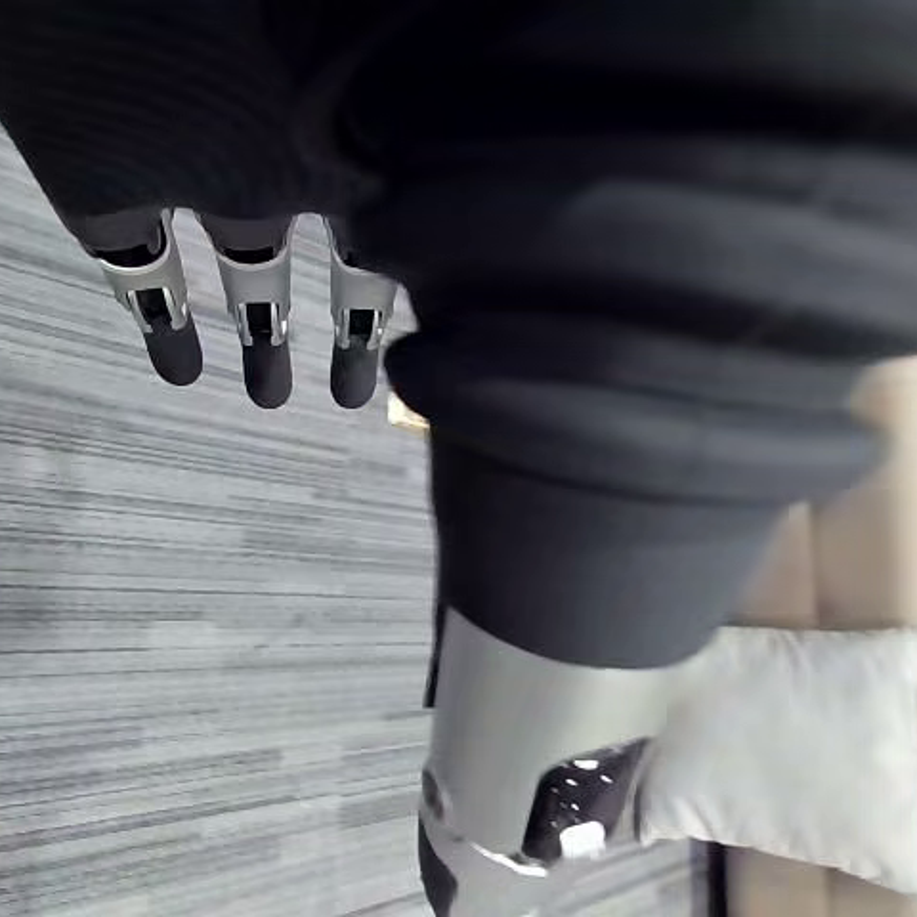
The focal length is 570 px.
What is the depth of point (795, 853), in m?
1.00
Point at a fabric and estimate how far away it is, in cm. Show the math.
Position in the image: (791, 755)
Opposite edges: (786, 857), (789, 631)
Apparent span = √((789 - 786)² + (857 - 631)²) = 226 px
True span ≈ 39.5 cm
Distance from the camera = focal length · true span / apparent span = 570 · 39.5 / 226 = 99.6 cm
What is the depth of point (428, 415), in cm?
7.4
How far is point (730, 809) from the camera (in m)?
1.04
